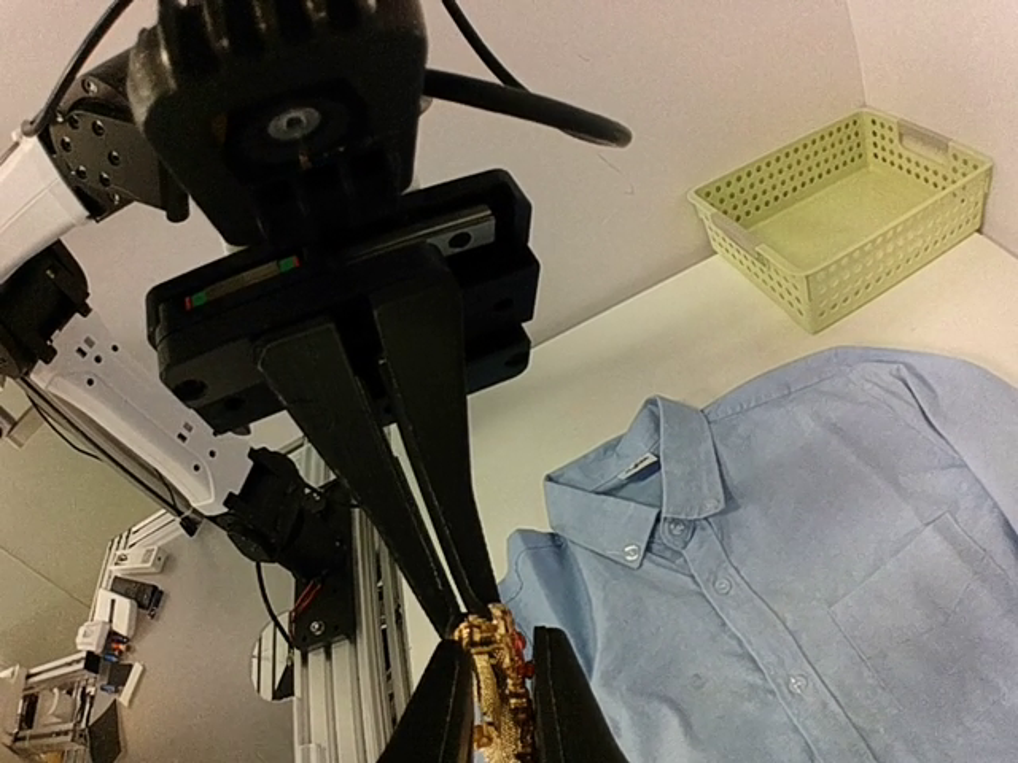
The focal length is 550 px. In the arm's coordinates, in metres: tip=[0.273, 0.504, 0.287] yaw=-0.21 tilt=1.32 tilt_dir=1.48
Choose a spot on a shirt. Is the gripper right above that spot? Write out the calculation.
Shirt: pixel (775, 571)
Going straight down, the gripper lands at: (494, 661)
Offset right in the image: about 0.082 m
Offset up in the image: about 0.120 m
Image right, in the arm's axes = (cos(yaw), sin(yaw)) = (cos(-0.21), sin(-0.21)) = (0.978, -0.208)
Image up, in the arm's axes = (-sin(yaw), cos(yaw)) = (0.208, 0.978)
Move = offset right * image right + offset up * image up = 0.082 * (0.978, -0.208) + 0.120 * (0.208, 0.978) = (0.105, 0.100) m
Goal = tip + move = (0.273, 0.504) + (0.105, 0.100) = (0.378, 0.604) m
Distance to move = sqrt(0.105^2 + 0.100^2) = 0.145 m
Lined up (within 0.02 m)? 0.145 >= 0.02, so no
